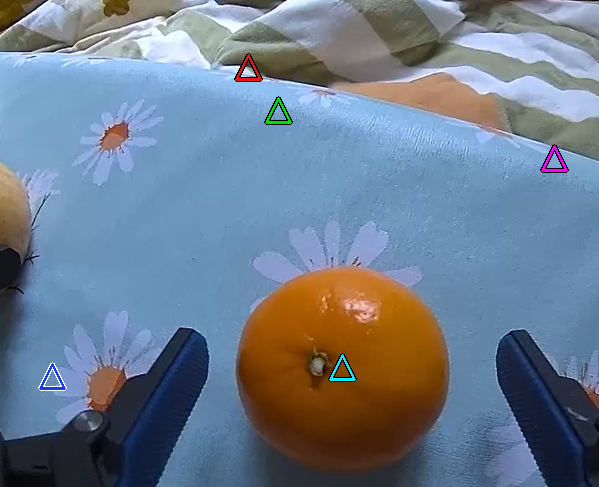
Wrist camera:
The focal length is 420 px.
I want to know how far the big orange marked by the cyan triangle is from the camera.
90 mm
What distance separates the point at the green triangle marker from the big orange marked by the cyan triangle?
138 mm
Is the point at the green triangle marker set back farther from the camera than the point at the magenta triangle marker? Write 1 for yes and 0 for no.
1
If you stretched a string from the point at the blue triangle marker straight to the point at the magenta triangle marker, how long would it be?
243 mm
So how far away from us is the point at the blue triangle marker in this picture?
152 mm
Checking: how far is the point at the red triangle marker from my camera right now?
401 mm
